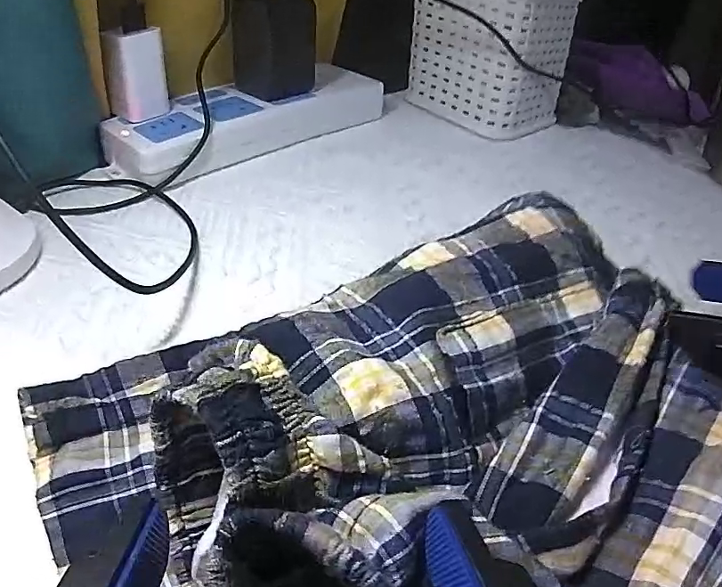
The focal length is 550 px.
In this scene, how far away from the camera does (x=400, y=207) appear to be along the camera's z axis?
11.48 inches

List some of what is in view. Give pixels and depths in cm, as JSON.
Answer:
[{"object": "white power strip", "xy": [250, 123], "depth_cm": 31.0}, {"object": "white slotted basket", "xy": [490, 43], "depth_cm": 33.5}, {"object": "purple cloth", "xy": [633, 78], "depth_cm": 41.6}, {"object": "plaid pants", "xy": [482, 408], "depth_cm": 14.7}]

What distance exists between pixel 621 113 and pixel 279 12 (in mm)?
320

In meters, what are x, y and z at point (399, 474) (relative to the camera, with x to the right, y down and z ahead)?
(0.010, 0.043, 0.127)

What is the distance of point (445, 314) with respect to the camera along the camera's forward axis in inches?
6.27

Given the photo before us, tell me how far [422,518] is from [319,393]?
0.039 meters

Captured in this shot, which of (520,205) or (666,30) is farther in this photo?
(666,30)

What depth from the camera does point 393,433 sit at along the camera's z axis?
0.428 feet

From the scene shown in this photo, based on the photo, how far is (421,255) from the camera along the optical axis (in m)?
0.179

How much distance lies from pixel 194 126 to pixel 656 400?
26.6 centimetres

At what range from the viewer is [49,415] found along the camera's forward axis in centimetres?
14.6

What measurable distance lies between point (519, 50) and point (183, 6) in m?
0.214

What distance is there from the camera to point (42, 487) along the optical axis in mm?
136

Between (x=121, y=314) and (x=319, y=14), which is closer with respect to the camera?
(x=121, y=314)

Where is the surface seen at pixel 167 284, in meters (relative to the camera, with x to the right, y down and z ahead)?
(-0.082, -0.005, 0.224)

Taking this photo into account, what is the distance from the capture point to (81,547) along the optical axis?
0.416ft

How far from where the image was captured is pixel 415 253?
0.592 feet

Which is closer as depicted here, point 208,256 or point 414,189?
point 208,256
